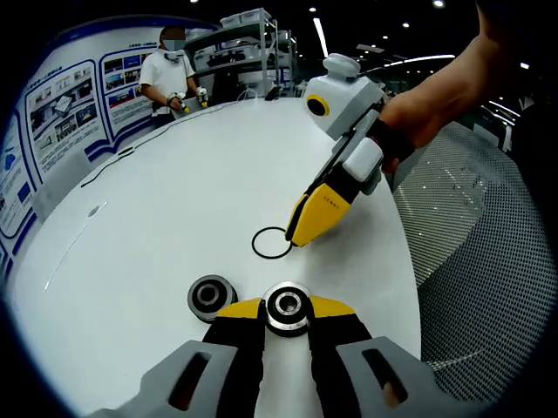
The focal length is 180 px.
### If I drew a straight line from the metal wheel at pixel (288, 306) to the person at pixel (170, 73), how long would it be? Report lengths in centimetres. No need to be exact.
Approximately 166 centimeters

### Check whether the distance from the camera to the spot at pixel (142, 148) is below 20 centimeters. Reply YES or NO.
NO

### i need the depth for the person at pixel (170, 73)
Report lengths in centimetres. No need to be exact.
Approximately 92 centimeters

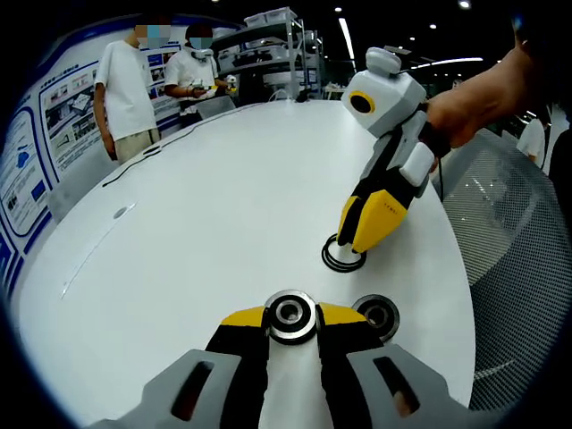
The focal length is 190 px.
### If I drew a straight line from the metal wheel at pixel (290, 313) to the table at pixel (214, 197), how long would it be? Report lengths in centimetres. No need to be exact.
Approximately 23 centimeters

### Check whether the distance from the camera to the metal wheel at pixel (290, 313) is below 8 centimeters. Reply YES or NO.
NO

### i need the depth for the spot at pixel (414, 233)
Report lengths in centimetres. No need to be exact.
Approximately 20 centimeters

